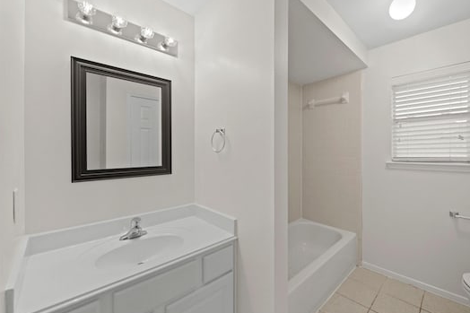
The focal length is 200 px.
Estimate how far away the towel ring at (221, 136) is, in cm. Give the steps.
Opposite edges: (218, 128), (218, 153)
Physical size ≈ 18.7 cm
Apparent size = 153 - 128 = 25 px
Depth = focal length · physical size / apparent size = 200 · 18.7 / 25 = 149.6 cm
